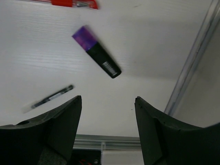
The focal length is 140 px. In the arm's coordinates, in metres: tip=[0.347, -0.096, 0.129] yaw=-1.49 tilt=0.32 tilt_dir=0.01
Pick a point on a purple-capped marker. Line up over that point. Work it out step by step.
Purple-capped marker: pixel (98, 58)
Where the gripper would land: (108, 61)
Gap right in the picture: about -0.017 m
Gap up in the picture: about 0.007 m
Picture right, in the arm's axes = (cos(yaw), sin(yaw)) = (cos(-1.49), sin(-1.49)) = (0.081, -0.997)
Picture up, in the arm's axes = (-sin(yaw), cos(yaw)) = (0.997, 0.081)
Move = gap right * picture right + gap up * picture up = -0.017 * (0.081, -0.997) + 0.007 * (0.997, 0.081) = (0.006, 0.018) m
New position = tip + move = (0.347, -0.096) + (0.006, 0.018) = (0.353, -0.078) m
Distance to move = sqrt(0.006^2 + 0.018^2) = 0.019 m
Already lined up (within 0.02 m)? 0.019 < 0.02, so yes
